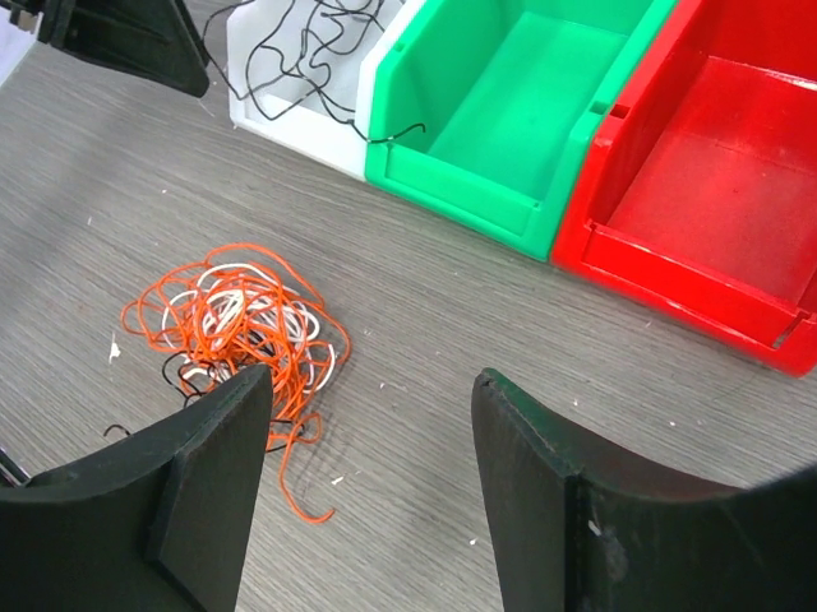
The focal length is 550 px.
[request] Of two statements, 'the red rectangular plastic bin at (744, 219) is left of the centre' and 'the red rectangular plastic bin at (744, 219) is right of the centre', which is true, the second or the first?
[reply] the second
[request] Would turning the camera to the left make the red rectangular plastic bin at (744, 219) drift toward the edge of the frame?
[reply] yes
